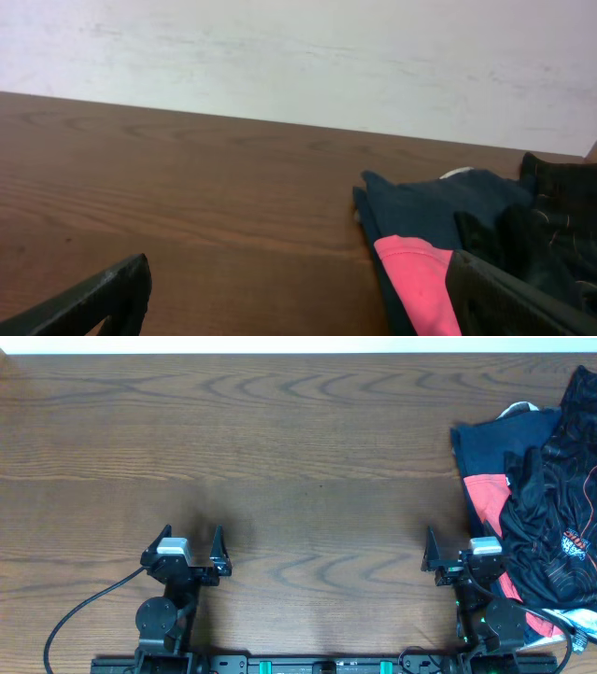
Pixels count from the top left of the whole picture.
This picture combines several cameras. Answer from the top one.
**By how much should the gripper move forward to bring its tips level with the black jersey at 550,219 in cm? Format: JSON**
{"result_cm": 19}

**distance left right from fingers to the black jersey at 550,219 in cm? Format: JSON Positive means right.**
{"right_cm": 27}

